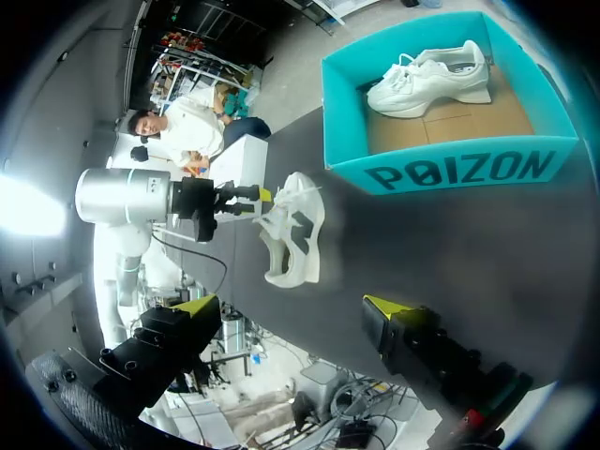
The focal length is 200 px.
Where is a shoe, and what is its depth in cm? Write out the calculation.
Position in the image: (294, 208)
Edges: (284, 187), (302, 283)
Size in the image = √((302 - 284)² + (283 - 187)²) = 98 px
Physical size ≈ 23.1 cm
Distance = focal length × physical size / size in the image = 200 × 23.1 / 98 = 47.1 cm
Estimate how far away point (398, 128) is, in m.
0.335
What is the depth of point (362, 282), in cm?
38.2
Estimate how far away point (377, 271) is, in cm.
36.0
